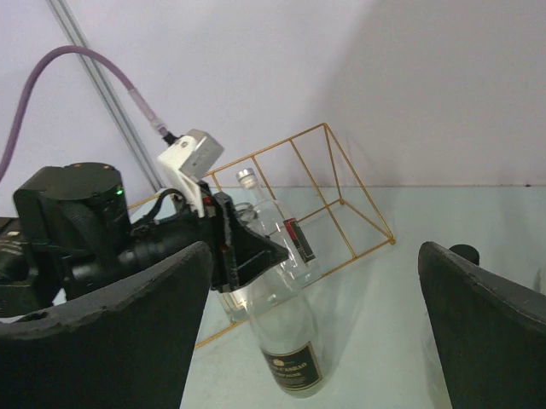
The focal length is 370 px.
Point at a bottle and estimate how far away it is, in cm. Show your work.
Pixel: (280, 311)
Endpoints: (259, 344), (315, 322)
Size in pixels = √((315 - 259)² + (344 - 322)²) = 60 px
Real size ≈ 7.6 cm
Depth = focal length · real size / size in pixels = 370 · 7.6 / 60 = 46.9 cm
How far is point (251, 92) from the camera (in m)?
0.89
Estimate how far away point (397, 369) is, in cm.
52.4
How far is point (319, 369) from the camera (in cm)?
49.2
